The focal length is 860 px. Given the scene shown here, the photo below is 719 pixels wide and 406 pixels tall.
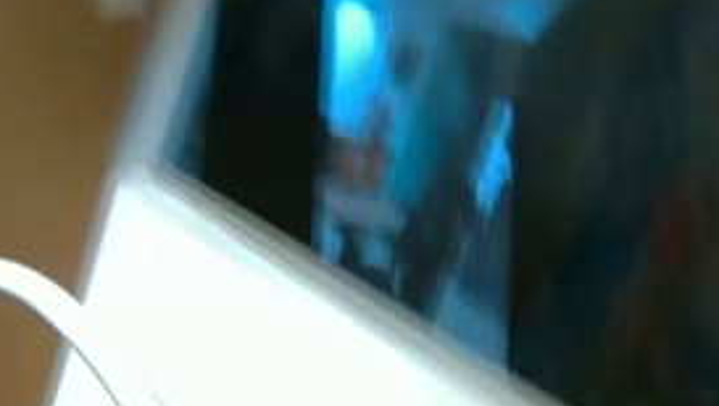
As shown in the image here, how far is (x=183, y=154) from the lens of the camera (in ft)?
3.264

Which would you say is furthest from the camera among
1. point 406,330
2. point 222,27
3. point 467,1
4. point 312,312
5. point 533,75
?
point 222,27

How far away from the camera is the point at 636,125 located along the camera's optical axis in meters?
0.821

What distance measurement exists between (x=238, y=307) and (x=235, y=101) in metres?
0.326

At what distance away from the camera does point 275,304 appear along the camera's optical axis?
75.1 centimetres

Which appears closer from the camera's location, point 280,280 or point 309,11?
point 280,280

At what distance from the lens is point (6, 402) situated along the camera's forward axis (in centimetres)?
94.9

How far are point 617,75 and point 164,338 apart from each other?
1.650 feet

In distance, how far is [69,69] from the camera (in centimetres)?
90.2

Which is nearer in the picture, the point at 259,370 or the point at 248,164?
the point at 259,370

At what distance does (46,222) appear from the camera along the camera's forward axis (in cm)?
92.6

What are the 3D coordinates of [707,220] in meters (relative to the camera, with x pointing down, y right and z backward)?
(0.015, 0.285, -0.769)

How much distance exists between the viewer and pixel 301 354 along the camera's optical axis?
716 mm

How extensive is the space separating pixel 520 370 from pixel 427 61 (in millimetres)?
341

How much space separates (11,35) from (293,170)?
334 millimetres

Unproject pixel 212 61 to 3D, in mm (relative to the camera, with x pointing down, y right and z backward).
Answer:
(-172, -182, -1034)

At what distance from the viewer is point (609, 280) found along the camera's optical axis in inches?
31.30

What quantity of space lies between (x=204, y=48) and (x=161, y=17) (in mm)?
66

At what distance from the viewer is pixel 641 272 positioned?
2.572ft

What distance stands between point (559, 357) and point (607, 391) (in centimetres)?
5.0

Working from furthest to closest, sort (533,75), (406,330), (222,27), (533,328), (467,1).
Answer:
(222,27)
(467,1)
(533,75)
(533,328)
(406,330)

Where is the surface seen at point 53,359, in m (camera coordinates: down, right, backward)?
(0.188, -0.367, -0.979)
